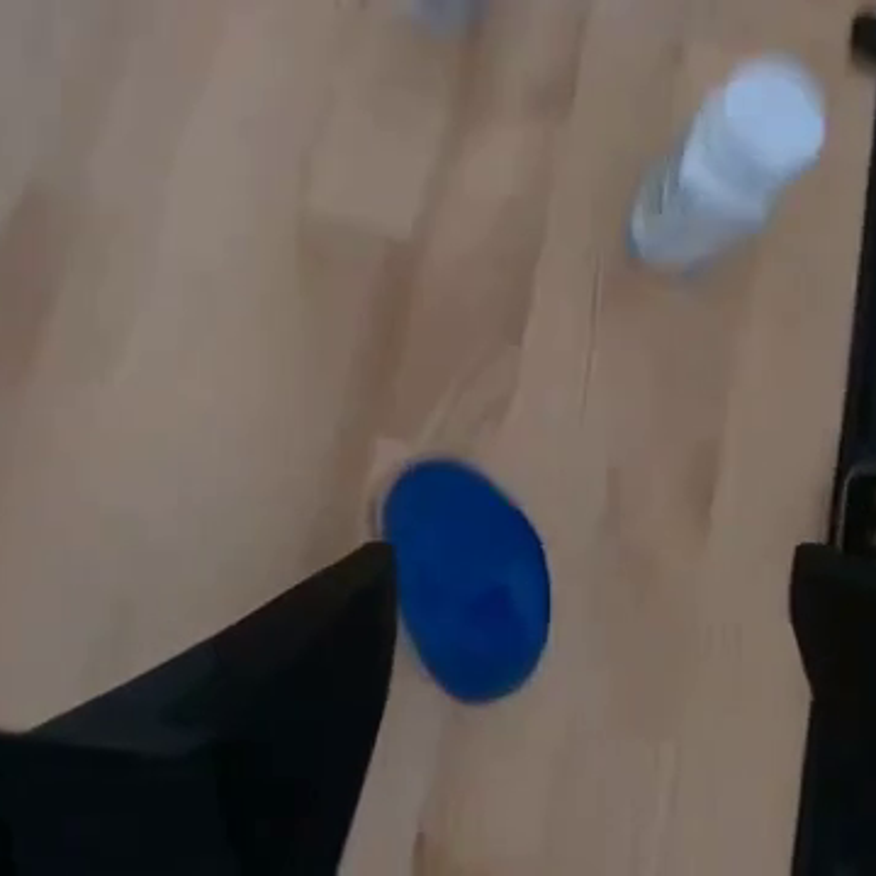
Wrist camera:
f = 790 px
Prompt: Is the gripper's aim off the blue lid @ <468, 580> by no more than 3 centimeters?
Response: no

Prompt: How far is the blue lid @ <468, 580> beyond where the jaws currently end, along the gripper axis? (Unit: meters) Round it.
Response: roughly 0.09 meters

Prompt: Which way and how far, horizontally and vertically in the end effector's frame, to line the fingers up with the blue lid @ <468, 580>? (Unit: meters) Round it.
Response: left: 0.03 meters / down: 0.05 meters

